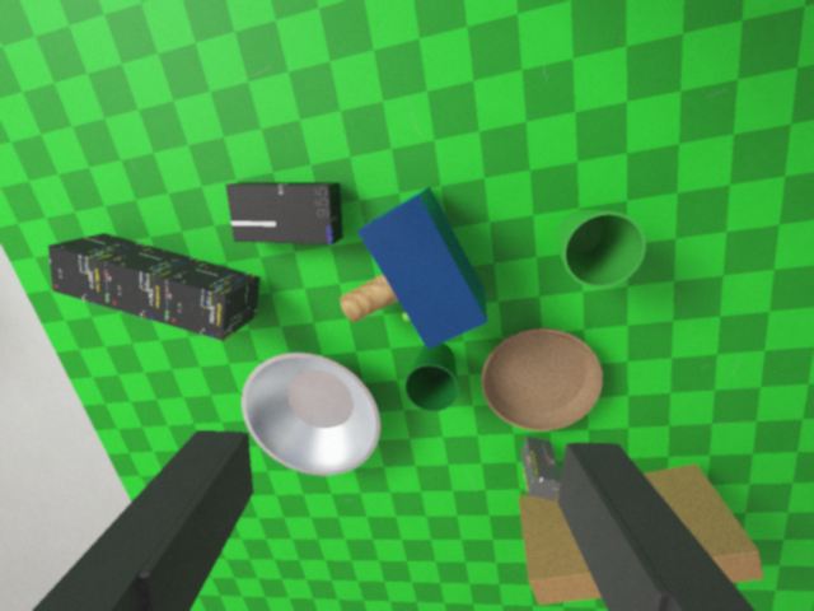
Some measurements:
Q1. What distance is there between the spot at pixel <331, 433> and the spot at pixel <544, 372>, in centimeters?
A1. 23.2

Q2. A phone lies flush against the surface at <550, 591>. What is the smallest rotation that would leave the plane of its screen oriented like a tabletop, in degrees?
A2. 0

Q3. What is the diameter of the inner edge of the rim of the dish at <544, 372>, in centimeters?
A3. 10.1

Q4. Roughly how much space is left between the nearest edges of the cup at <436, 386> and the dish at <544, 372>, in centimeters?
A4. 2.4

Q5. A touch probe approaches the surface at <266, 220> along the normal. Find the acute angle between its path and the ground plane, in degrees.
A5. 90

